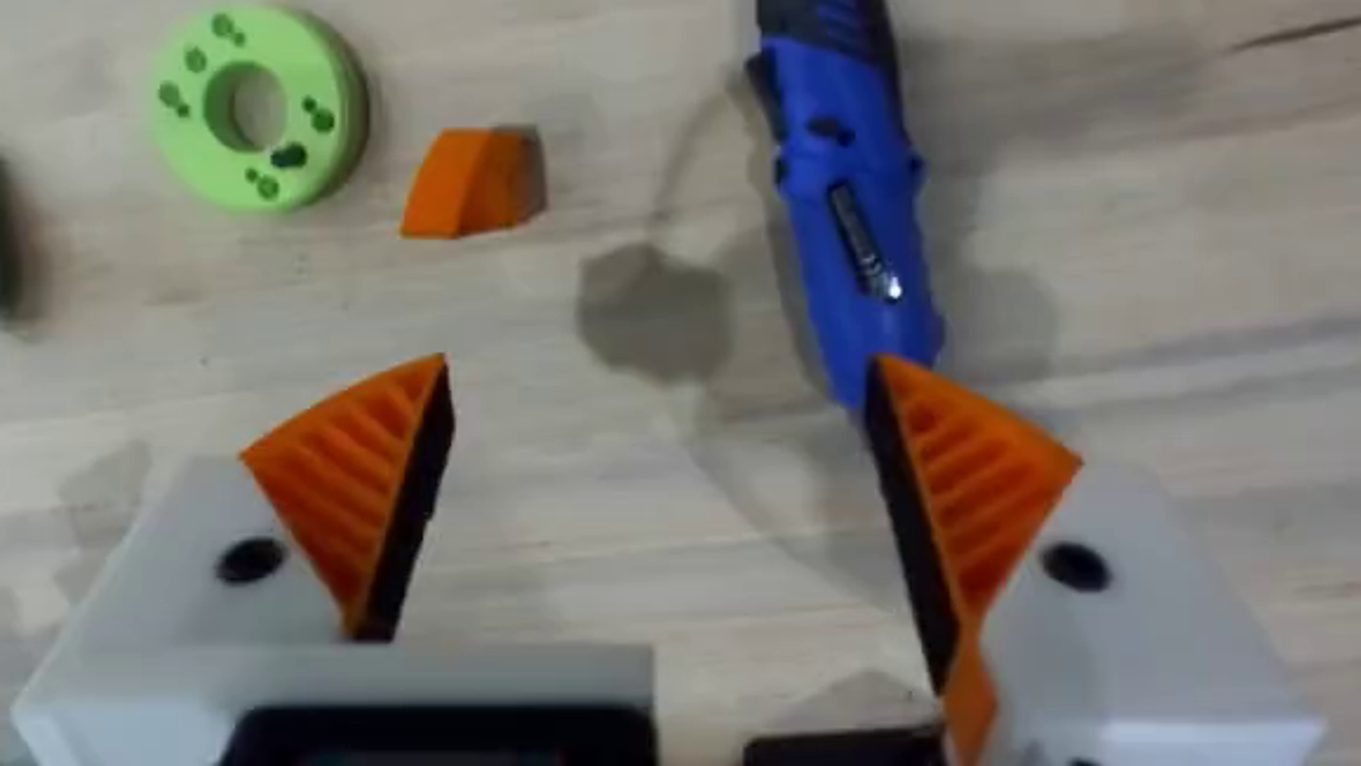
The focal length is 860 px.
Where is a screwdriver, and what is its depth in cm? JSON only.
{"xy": [840, 156], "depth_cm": 31.3}
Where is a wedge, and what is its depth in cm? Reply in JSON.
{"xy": [473, 182], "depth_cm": 30.2}
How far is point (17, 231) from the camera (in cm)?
40.5
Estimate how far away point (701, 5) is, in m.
0.350
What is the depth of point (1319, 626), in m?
0.359
